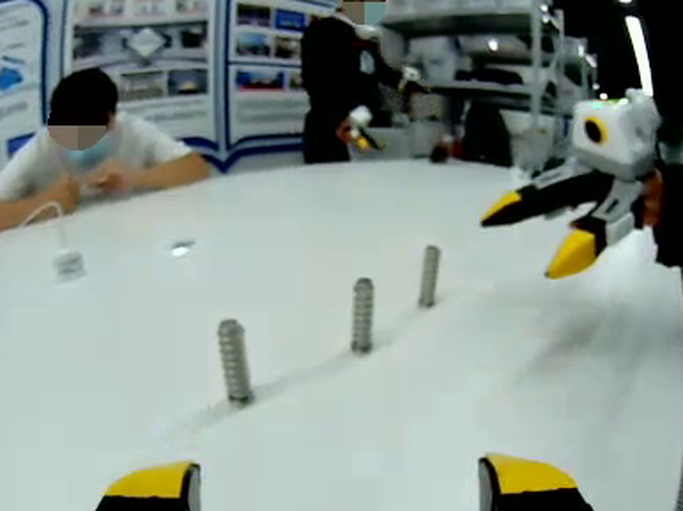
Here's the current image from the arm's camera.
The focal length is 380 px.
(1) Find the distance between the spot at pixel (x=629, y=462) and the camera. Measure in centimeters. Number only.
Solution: 15.4
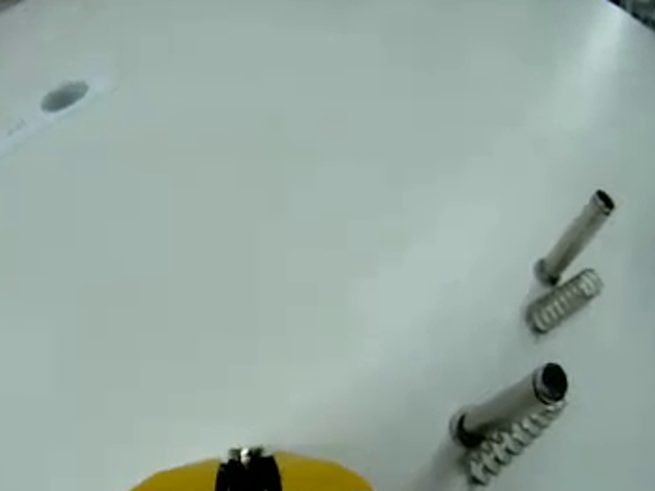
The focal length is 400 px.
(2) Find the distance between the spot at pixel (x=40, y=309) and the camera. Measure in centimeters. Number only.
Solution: 14.5
